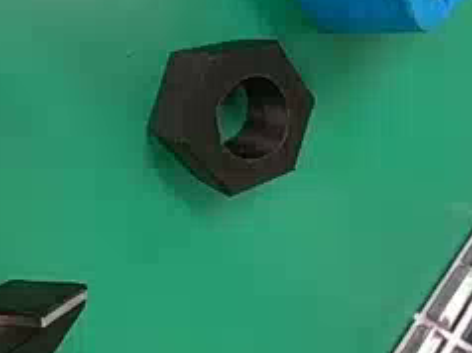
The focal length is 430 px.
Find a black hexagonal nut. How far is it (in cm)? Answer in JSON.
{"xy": [211, 70], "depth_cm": 23.5}
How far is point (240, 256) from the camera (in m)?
0.328
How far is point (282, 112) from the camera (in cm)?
27.8
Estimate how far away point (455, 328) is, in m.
0.456
